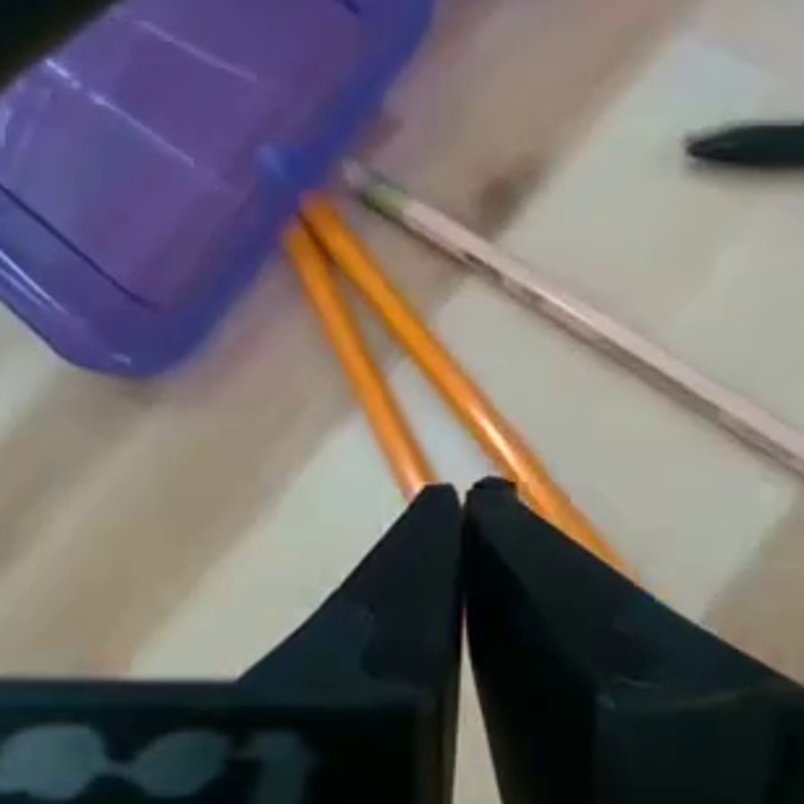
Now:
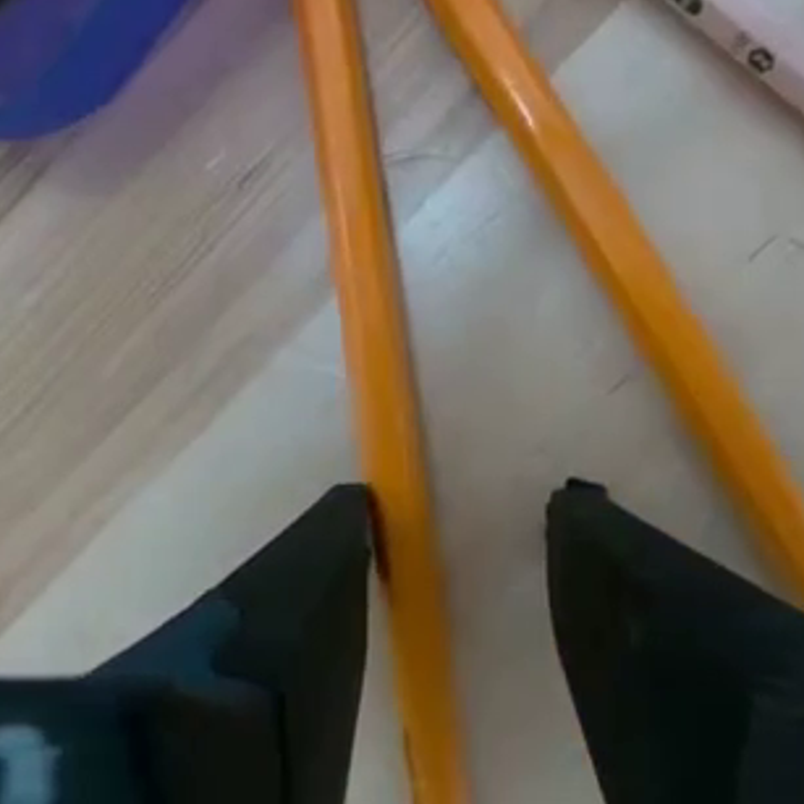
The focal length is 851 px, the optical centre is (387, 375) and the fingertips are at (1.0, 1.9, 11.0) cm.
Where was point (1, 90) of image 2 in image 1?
[140, 351]
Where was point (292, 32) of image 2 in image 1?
[300, 317]
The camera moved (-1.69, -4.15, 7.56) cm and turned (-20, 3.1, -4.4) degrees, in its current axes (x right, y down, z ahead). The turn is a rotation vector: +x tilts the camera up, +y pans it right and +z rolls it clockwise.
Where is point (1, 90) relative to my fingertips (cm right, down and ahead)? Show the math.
Same point in image 1: (140, 351)
Lens distortion: small
With the camera's turn undone = (140, 351) rotated by (20, -3.1, 4.4) degrees = (82, 11)
Shift in x = 82 − 1 = 81 px
Pixels from centre = 82 − 387 = -305 px
Depth = (focal length × move right − pixels from centre × move ahead) / shift = (851 × (-1.69) − (-305) × 7.56) / 81 = (-1438.19 − (-2305.8)) / 81 = 867.61 / 81 = 10.7 cm
Right of the camera = (x − centre x) × depth / focal length = (1 − 387) × 10.7 / 851 = -4.9 cm
Down from the camera = (y − centre y) × depth / focal length = (90 − 375) × 10.7 / 851 = -3.6 cm
From the fingertips = (right, down, depth) − fingertips = (-4.9, -3.6, 10.7) − (1.0, 1.9, 11.0) = (-5.9, -5.5, -0.3) cm
Between the fingers? no
